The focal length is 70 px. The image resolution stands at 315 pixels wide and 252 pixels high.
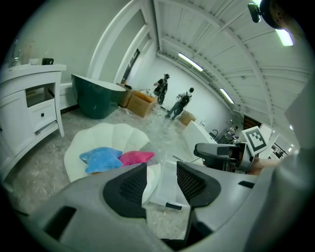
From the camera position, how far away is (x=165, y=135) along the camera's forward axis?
6.270 ft

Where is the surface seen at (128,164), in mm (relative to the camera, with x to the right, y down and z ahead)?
(-241, 285, 498)

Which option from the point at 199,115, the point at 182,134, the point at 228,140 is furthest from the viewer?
the point at 199,115

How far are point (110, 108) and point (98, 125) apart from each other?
64.9cm

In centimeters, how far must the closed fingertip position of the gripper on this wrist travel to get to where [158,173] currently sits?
67.0

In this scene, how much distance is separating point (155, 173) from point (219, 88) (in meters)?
4.936

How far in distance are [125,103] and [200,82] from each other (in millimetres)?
3959

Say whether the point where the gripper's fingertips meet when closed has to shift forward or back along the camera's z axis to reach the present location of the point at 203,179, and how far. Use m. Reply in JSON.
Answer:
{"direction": "back", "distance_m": 0.050}

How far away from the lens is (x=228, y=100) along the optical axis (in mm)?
3548

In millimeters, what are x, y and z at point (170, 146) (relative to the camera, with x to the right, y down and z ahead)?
(222, 453, 1618)

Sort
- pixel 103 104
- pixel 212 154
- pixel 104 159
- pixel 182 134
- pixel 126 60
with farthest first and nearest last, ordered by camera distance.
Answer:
pixel 182 134 → pixel 126 60 → pixel 103 104 → pixel 104 159 → pixel 212 154

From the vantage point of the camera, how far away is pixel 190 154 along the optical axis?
1.747 metres

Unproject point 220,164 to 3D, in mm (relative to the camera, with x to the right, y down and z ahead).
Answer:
(148, 96, 144)

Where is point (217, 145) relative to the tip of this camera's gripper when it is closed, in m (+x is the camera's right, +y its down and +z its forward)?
(0.122, -0.009, 0.033)

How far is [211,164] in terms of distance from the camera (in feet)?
0.546

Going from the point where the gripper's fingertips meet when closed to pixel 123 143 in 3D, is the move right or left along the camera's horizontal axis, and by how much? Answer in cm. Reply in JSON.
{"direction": "left", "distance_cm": 43.0}

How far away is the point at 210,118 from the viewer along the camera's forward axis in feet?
14.846

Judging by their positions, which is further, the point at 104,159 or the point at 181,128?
the point at 181,128

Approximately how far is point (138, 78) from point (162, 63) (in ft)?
5.646

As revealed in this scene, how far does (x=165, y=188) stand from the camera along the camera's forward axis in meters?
0.602

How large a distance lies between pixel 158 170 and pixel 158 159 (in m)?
0.127

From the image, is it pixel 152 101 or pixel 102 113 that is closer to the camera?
pixel 102 113

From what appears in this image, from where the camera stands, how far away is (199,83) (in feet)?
12.140

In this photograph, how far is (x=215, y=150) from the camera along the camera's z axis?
13.9 cm

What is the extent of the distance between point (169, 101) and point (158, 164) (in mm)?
3995

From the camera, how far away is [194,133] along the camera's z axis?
2085mm

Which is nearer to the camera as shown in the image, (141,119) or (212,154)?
(212,154)
